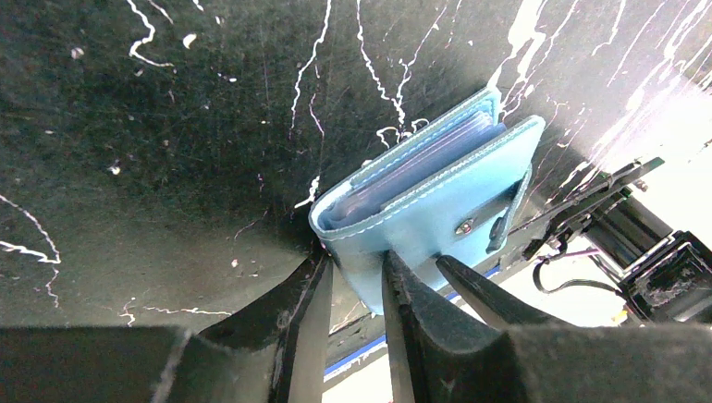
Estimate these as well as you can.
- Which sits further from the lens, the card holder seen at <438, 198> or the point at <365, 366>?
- The point at <365, 366>.
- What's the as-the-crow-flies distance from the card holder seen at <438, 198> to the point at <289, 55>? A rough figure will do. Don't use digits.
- Sixty-six millimetres.
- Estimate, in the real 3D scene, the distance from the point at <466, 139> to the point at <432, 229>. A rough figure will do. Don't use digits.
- Thirty-five millimetres.
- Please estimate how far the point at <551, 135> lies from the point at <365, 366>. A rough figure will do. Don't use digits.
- Two hundred forty-eight millimetres.
